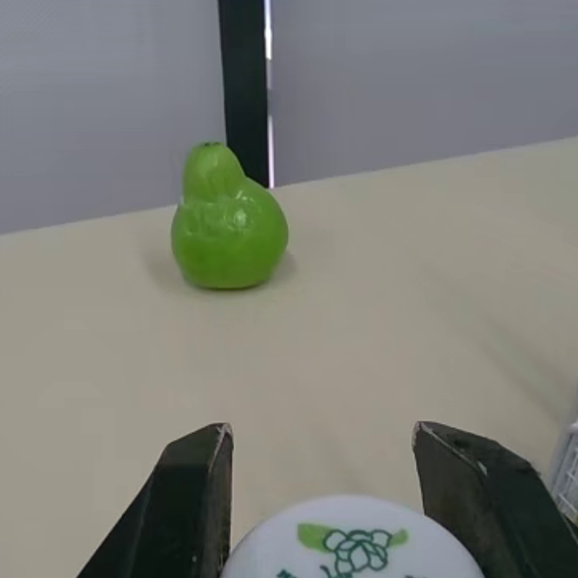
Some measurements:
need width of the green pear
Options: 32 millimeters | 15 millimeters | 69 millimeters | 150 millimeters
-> 69 millimeters
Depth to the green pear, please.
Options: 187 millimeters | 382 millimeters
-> 382 millimeters
